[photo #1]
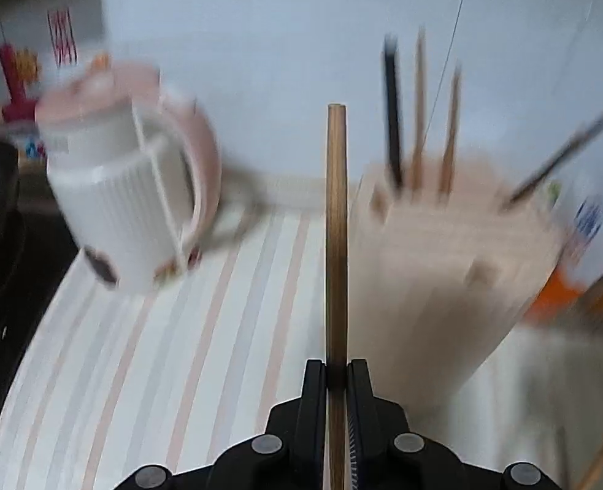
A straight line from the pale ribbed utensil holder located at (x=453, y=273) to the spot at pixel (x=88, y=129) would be 30cm long.
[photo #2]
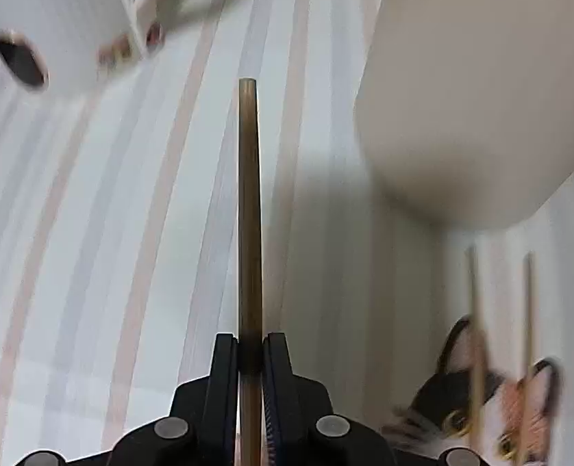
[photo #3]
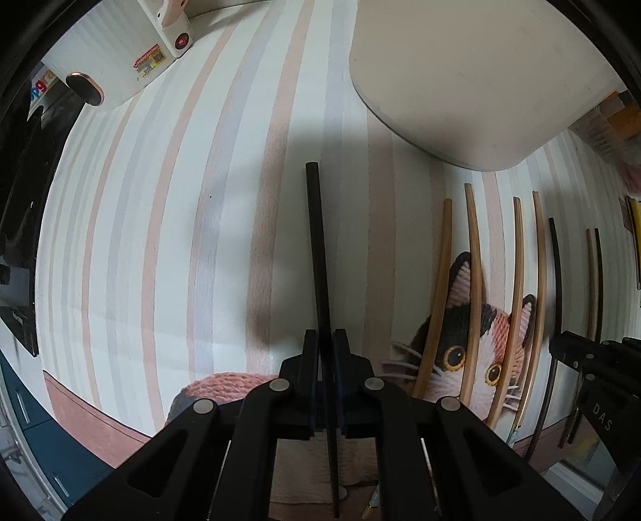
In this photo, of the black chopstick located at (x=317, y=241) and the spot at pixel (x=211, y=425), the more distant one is the black chopstick located at (x=317, y=241).
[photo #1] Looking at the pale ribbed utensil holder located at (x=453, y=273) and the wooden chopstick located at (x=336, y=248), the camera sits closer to the wooden chopstick.
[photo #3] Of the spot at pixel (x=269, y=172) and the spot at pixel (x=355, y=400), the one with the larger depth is the spot at pixel (x=269, y=172).
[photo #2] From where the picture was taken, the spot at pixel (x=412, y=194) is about 24cm away.
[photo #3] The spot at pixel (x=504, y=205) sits 16cm from the camera.
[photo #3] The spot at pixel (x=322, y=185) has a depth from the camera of 16cm.
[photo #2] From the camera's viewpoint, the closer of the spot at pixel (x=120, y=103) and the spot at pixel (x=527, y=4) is the spot at pixel (x=527, y=4).
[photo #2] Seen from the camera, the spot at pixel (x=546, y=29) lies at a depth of 12cm.
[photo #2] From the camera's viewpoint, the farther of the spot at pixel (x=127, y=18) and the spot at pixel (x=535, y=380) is the spot at pixel (x=127, y=18).
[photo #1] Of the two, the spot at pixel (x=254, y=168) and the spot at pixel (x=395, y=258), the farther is the spot at pixel (x=254, y=168).
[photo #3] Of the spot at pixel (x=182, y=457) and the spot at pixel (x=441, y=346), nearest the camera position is the spot at pixel (x=182, y=457).
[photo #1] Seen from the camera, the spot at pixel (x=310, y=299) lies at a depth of 42cm.
